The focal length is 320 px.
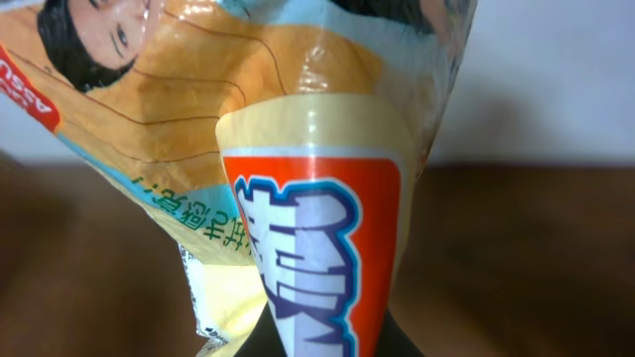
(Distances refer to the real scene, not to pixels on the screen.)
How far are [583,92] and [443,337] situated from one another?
0.242 metres

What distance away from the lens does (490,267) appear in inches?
11.49

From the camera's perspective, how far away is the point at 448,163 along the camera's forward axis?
0.373 meters

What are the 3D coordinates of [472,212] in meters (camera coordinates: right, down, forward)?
(0.162, 0.037, 0.328)

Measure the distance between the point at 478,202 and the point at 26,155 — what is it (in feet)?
2.854

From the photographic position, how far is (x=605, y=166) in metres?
0.311

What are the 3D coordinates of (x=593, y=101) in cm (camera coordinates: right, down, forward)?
(24.4, -6.6, 27.8)

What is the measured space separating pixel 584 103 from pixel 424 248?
0.630 ft

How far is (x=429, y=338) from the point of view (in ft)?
0.892

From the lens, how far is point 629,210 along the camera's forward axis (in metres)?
0.283

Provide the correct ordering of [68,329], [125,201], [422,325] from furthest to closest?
[125,201] → [68,329] → [422,325]

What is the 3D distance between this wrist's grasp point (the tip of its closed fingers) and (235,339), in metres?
0.053

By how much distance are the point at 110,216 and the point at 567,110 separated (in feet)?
2.017

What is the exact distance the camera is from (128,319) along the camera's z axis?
0.381 meters

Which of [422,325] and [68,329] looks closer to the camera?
[422,325]

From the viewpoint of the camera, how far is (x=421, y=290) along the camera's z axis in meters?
0.299

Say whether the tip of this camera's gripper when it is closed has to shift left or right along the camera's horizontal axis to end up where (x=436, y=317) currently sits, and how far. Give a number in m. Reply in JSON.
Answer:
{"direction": "right", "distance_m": 0.106}

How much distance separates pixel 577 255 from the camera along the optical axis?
10.84 inches

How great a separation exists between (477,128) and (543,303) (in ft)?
0.556

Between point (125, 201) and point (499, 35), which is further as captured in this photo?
point (125, 201)

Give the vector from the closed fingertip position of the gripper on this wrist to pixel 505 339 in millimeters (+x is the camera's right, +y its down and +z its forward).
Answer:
(153, 96, 161)

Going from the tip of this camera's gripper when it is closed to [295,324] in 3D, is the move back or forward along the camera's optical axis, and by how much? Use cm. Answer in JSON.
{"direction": "back", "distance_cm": 3.4}

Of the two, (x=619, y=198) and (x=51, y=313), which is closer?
(x=619, y=198)

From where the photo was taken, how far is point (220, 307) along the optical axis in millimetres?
129

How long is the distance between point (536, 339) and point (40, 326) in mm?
564

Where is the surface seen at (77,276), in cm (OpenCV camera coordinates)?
(-33.7, 14.1, 45.3)

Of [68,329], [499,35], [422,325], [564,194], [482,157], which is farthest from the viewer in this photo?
[68,329]
